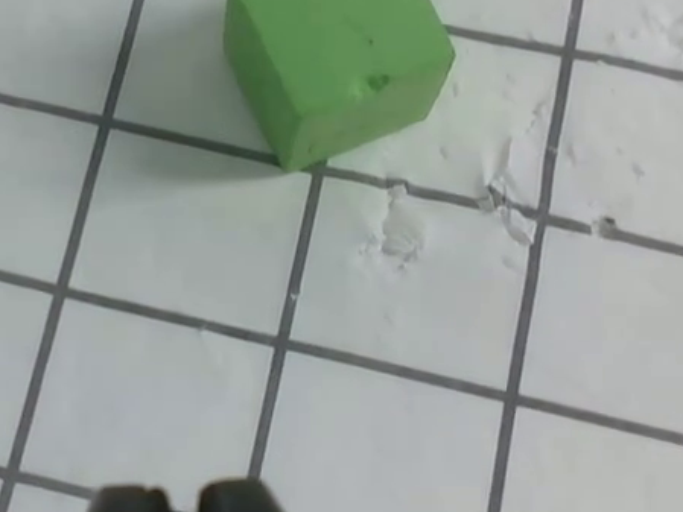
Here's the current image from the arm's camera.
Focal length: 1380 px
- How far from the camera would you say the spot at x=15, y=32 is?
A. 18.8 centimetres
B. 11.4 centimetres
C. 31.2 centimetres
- C
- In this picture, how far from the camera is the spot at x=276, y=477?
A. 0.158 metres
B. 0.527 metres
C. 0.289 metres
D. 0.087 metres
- C
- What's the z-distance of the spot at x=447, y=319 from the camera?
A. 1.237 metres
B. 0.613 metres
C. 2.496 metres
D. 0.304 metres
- D
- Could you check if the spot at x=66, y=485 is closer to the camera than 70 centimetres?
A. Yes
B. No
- A
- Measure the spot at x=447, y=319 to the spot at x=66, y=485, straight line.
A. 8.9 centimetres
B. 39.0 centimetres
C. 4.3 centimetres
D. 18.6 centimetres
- A
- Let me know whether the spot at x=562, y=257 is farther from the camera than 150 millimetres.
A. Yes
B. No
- A
